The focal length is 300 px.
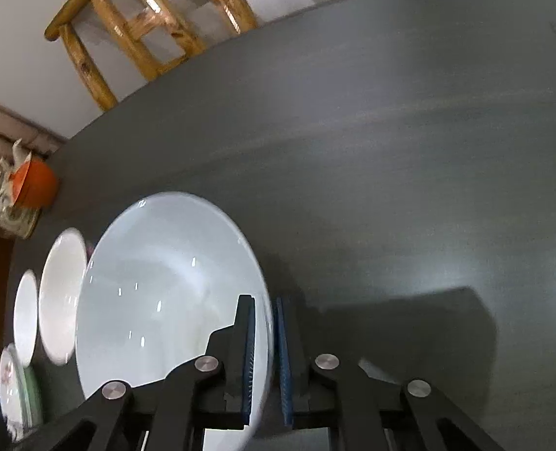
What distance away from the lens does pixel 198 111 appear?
0.823 feet

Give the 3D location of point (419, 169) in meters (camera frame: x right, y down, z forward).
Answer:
(0.076, -0.030, 0.147)

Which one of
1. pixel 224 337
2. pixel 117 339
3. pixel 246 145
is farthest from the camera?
pixel 246 145

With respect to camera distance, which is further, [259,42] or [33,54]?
[33,54]

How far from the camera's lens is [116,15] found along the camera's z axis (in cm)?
34.9

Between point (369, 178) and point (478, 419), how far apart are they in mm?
140

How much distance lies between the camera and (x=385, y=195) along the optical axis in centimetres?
15.2

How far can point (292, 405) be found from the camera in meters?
0.066

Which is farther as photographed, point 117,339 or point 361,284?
point 117,339

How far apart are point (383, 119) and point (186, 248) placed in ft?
0.455

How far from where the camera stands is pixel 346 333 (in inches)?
5.55

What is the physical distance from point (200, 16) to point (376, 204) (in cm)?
45.9

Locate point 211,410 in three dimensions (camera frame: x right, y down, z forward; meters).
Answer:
(-0.016, 0.046, 0.063)

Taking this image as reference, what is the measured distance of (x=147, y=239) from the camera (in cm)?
16.9

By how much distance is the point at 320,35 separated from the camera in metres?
0.211

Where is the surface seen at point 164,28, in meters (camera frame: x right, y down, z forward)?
(-0.168, -0.301, 0.363)

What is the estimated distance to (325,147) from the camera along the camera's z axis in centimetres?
17.8

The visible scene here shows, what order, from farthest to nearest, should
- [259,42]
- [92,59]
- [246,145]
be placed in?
[92,59]
[259,42]
[246,145]

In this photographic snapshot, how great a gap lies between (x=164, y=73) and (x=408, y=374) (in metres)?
0.377

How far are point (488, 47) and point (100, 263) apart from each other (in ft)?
0.977

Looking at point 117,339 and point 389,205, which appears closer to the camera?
point 389,205

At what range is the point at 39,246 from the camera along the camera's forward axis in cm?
37.6

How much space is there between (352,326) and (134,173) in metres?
0.244
